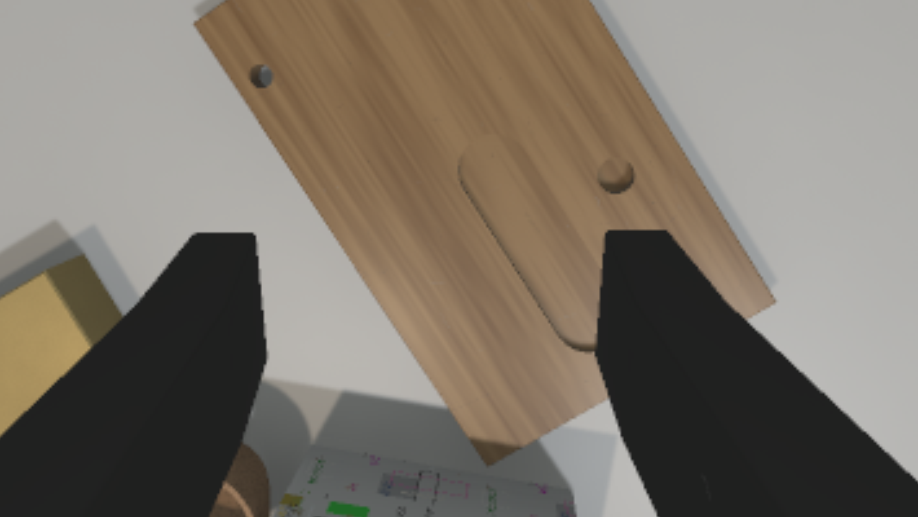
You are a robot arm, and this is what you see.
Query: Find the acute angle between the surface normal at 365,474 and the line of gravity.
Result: approximately 90°
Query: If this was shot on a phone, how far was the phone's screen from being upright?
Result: approximately 77°
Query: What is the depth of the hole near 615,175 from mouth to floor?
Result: approximately 6 mm
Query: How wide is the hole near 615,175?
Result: approximately 12 mm
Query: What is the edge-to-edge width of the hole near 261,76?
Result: approximately 8 mm
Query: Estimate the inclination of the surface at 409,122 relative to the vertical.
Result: approximately 90°
